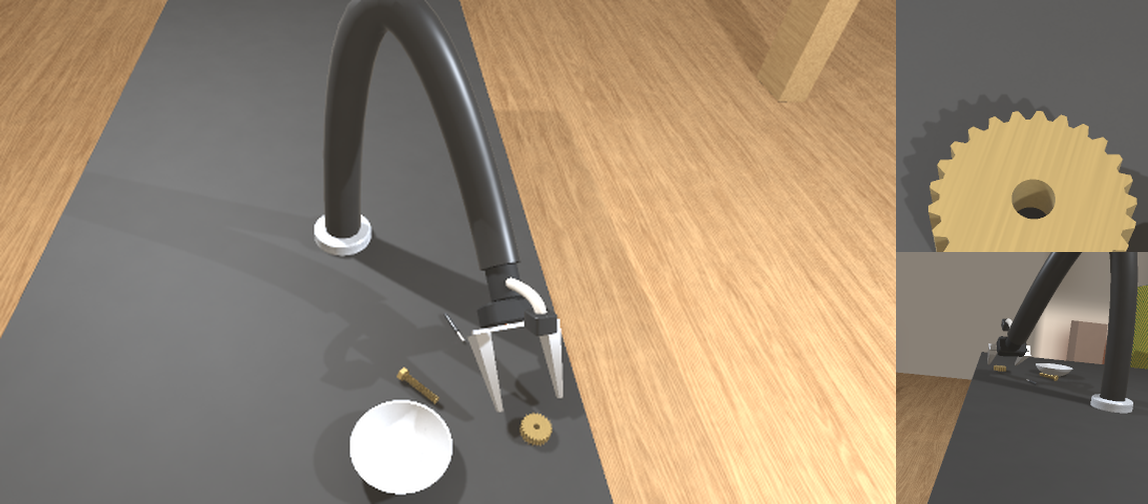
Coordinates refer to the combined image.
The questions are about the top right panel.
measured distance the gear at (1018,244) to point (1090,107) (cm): 4.3
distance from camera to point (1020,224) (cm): 12.7
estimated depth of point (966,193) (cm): 13.0
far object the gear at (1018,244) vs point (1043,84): point (1043,84)
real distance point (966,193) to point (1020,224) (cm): 1.2
